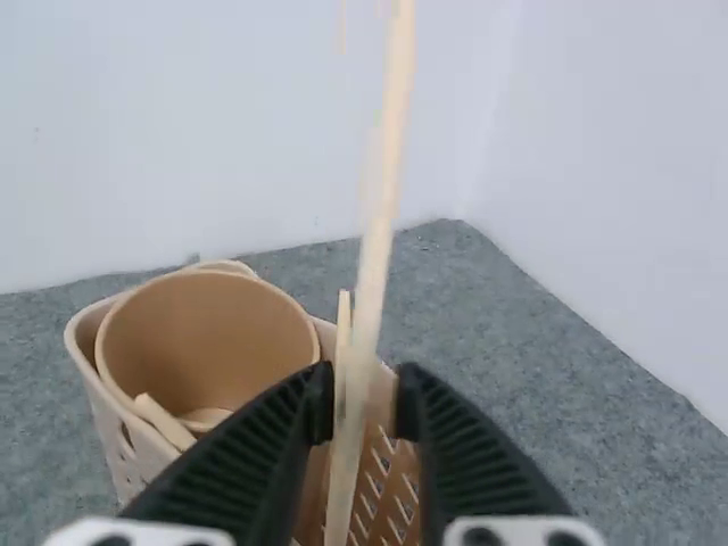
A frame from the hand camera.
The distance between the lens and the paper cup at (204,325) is 23.7 cm.
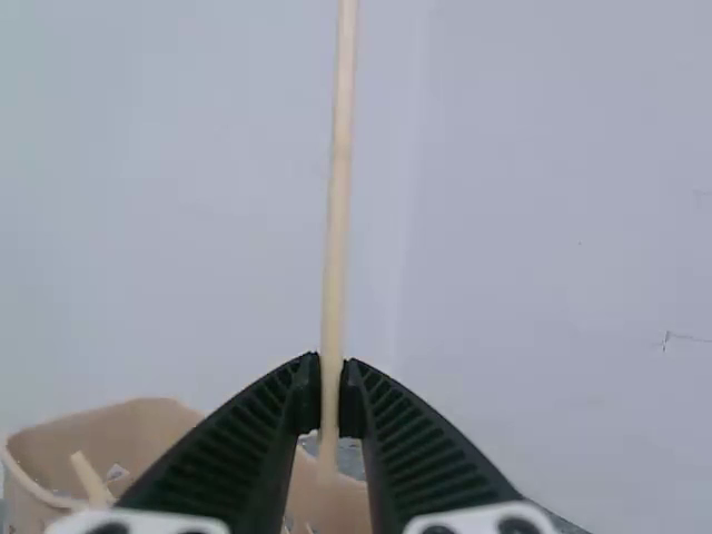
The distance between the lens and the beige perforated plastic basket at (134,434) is 23.5 cm.
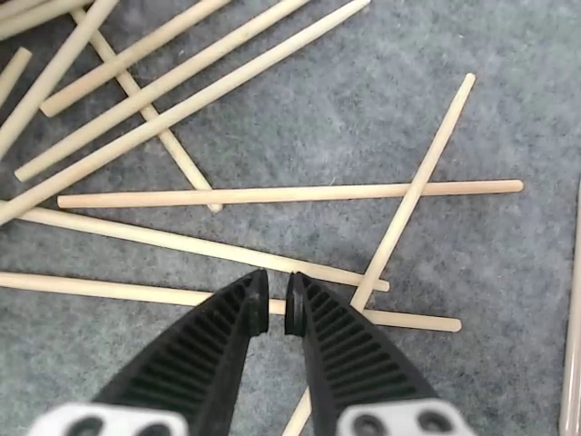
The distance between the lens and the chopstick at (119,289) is 15.6 cm.
